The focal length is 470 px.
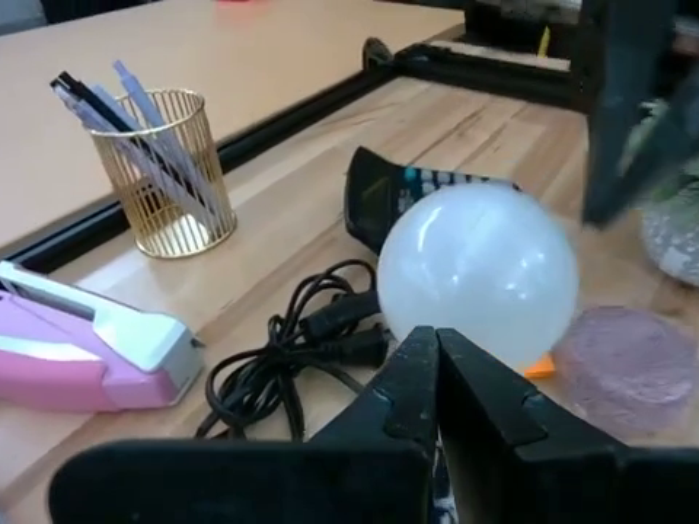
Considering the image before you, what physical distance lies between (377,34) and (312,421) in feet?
2.519

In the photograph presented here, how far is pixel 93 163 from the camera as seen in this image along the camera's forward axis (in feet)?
1.611

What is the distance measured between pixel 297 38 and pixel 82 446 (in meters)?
0.770

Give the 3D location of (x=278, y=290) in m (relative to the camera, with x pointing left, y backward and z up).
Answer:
(0.047, -0.322, -0.019)

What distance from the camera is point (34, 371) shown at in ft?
0.795

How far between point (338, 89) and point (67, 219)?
0.330 meters

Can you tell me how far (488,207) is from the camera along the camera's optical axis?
13.0 cm

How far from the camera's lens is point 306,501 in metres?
0.034

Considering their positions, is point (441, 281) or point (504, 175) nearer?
point (441, 281)

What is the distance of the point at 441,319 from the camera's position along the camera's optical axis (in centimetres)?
12.4

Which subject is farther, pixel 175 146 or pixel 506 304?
pixel 175 146

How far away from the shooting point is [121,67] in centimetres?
33.3

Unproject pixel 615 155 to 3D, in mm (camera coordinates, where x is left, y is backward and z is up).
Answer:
(-82, -140, 33)

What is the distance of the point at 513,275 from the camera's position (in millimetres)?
122

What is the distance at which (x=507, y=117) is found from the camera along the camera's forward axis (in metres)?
0.523

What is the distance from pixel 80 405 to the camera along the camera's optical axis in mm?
248

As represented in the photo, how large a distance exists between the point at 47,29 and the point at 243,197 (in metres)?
0.857

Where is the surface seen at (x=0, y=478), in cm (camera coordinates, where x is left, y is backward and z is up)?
(16.6, -23.1, -10.3)

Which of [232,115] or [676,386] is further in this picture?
[232,115]

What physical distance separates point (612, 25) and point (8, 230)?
1.477 ft

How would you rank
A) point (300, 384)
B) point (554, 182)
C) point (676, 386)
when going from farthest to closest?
point (554, 182)
point (300, 384)
point (676, 386)

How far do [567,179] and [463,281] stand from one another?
1.124 feet

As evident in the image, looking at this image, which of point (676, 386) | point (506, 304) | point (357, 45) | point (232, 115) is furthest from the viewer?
point (357, 45)
